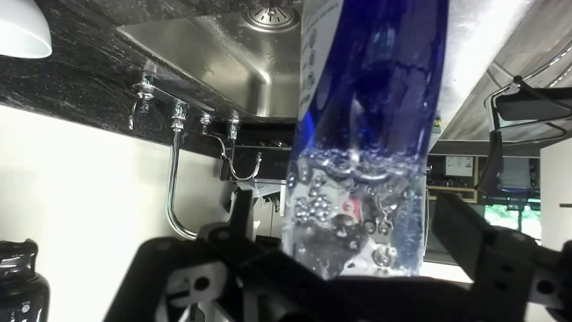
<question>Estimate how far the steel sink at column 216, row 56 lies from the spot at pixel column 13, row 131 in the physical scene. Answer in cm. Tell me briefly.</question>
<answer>Best guess: 38.2 centimeters.</answer>
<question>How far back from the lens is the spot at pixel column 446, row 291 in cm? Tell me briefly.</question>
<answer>Around 9.2 centimeters.</answer>
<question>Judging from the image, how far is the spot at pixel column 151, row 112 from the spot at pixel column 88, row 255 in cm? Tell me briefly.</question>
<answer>Looks like 29.1 centimeters.</answer>
